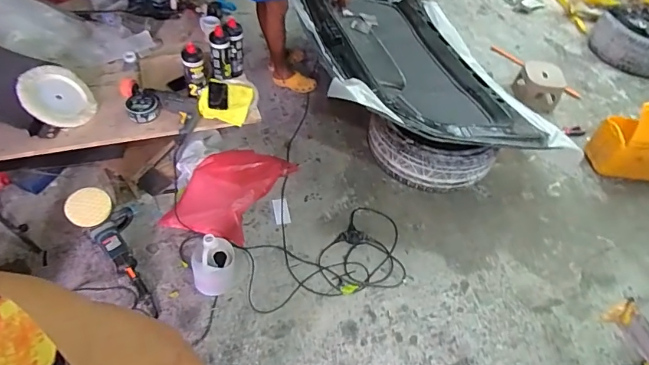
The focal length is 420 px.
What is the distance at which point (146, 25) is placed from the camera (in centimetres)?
196.1

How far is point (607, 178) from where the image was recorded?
6.983 ft

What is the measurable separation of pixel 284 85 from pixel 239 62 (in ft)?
1.992

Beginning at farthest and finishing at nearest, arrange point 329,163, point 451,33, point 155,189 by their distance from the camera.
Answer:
1. point 451,33
2. point 329,163
3. point 155,189

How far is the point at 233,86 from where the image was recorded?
5.777ft

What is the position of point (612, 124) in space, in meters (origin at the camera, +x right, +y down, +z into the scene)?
(1.462, -0.292, 2.121)

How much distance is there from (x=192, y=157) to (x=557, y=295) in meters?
1.677

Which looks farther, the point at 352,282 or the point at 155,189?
the point at 155,189

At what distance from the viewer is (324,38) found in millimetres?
1930

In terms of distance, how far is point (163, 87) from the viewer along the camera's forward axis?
1.777 metres

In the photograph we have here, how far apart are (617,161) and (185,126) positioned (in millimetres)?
2011

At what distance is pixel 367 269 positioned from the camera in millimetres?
1691

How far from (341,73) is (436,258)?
2.890ft

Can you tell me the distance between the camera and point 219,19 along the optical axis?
2003mm

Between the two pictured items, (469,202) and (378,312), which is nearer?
(378,312)

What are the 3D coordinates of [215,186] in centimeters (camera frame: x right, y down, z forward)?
(-47.2, 1.9, 180.2)

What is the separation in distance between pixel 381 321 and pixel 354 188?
646 millimetres

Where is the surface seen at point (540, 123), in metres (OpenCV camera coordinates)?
(1.048, -0.285, 2.027)

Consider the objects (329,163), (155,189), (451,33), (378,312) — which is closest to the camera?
(378,312)

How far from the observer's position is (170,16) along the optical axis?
2.041m

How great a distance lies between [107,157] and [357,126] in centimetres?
123.2

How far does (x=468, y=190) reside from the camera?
2.027m

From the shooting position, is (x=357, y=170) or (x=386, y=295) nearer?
(x=386, y=295)
